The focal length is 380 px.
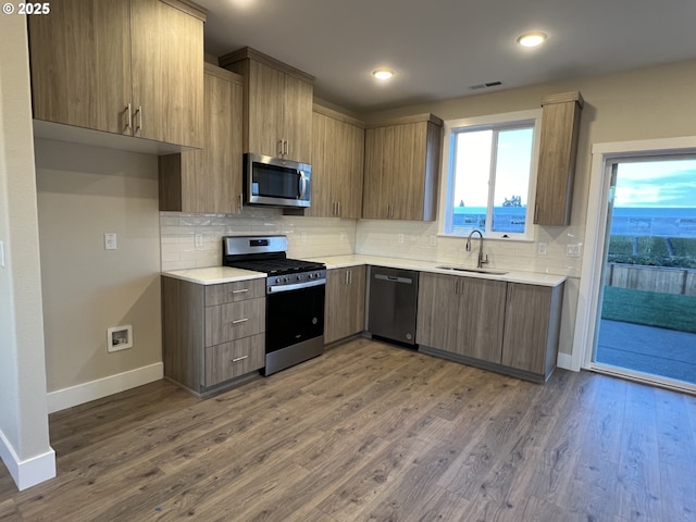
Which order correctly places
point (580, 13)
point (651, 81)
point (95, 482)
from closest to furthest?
point (95, 482), point (580, 13), point (651, 81)

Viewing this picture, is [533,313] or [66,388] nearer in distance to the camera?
[66,388]

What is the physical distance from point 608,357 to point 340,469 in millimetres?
3012

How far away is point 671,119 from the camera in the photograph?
123 inches

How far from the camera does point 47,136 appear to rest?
2365mm

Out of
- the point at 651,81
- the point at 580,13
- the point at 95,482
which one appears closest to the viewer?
the point at 95,482

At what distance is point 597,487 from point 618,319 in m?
2.14

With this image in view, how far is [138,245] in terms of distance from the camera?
294cm

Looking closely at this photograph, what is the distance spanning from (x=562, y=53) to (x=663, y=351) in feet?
9.14

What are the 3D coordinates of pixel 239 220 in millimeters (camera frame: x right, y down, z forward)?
(-1024, -386, 3621)

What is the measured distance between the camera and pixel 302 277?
137 inches

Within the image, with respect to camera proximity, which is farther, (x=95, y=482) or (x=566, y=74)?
(x=566, y=74)

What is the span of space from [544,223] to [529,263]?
20.4 inches

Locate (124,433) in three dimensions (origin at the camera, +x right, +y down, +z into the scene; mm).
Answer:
(-1396, 1077, 2391)

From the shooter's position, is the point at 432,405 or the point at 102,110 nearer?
the point at 102,110

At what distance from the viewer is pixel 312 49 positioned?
3.10 metres

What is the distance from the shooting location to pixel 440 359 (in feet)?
12.7

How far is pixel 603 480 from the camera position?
2.12 metres

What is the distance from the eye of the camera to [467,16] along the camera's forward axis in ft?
8.24

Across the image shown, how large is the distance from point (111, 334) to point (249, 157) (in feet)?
5.71

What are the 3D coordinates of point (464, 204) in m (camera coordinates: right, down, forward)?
(1.32, -0.63, 4.33)

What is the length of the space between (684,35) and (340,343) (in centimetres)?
377

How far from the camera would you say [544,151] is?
3.45 metres
